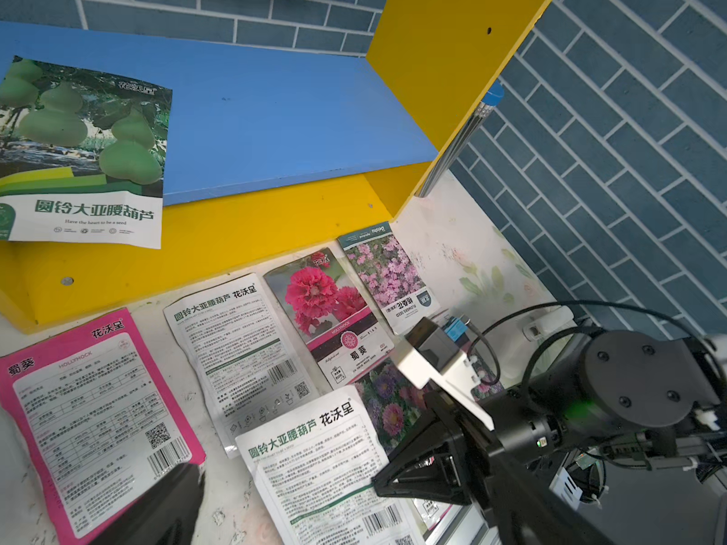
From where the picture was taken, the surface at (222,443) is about 11.4 in away.
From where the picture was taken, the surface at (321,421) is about 11.0 in away.
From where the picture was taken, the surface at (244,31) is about 21.6 in away.
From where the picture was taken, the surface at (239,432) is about 11.8 in away.
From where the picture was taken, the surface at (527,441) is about 9.6 in away.
